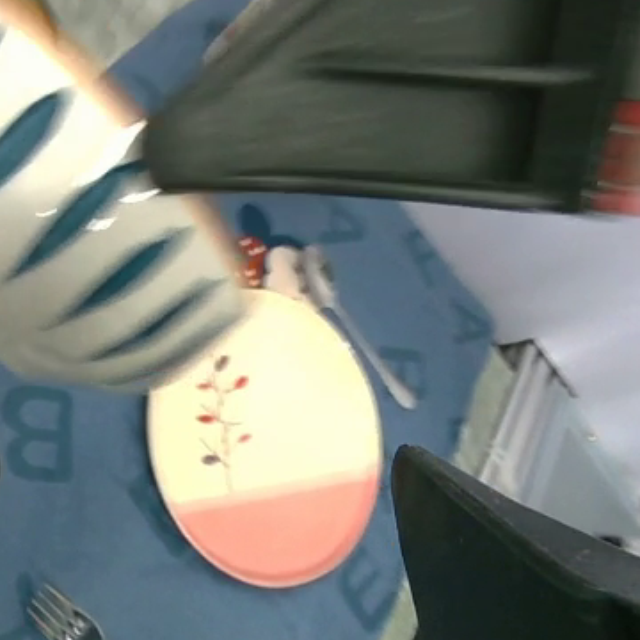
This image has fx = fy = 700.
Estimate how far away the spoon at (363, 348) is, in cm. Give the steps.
True span ≈ 15.7 cm
Endpoints: (300, 250), (399, 404)
Apparent span = √((399 − 300)² + (404 − 250)²) = 183 px
Depth = focal length × true span ÷ apparent span = 700 × 15.7 ÷ 183 = 60.1 cm
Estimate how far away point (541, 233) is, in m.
0.642
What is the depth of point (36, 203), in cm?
13.3
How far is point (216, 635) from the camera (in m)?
0.444
